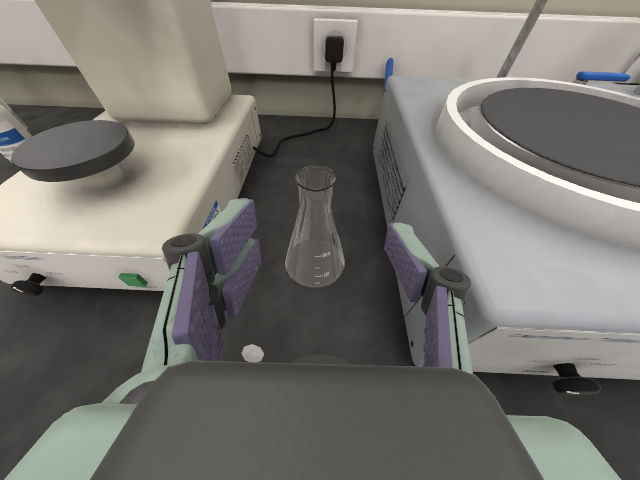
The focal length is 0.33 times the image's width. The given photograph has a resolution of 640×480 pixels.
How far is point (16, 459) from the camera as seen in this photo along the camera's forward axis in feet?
0.660

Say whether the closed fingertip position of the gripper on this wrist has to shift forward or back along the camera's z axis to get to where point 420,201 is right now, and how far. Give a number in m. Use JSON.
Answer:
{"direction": "forward", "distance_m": 0.104}

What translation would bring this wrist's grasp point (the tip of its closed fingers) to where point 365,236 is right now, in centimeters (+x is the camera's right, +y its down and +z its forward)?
(7.0, -0.9, 23.4)

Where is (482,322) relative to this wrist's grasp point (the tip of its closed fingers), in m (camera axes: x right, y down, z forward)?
(0.098, 0.047, 0.011)

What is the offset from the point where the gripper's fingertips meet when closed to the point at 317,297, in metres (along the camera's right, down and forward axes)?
(-0.004, 0.070, 0.168)

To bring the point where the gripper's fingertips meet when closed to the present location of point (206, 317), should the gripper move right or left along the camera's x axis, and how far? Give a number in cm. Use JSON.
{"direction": "left", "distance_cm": 3.8}

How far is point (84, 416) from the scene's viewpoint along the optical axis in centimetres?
3.6

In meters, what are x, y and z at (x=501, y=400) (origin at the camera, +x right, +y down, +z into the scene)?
(0.182, 0.161, 0.236)

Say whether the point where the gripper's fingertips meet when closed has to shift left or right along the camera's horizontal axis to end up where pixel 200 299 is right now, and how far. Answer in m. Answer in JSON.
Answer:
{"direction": "left", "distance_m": 0.037}

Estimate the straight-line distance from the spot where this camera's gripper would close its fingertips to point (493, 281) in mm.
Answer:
113

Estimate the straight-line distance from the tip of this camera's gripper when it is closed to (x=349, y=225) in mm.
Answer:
254

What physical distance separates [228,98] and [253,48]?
14.6 centimetres

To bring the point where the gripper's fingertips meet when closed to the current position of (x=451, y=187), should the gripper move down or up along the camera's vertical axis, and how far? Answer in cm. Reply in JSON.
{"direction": "up", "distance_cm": 5.0}

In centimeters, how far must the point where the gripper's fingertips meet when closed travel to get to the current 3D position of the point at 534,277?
14.0

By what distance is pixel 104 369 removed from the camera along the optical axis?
0.245 meters

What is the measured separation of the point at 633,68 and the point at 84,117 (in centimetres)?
124.3

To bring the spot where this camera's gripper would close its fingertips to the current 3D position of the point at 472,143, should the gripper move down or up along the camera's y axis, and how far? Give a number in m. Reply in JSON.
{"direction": "up", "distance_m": 0.089}

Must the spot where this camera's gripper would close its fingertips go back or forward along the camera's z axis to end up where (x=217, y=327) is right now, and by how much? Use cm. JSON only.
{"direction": "back", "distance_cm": 3.6}

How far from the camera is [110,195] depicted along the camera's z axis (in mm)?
266

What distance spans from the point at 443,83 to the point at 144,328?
542 millimetres
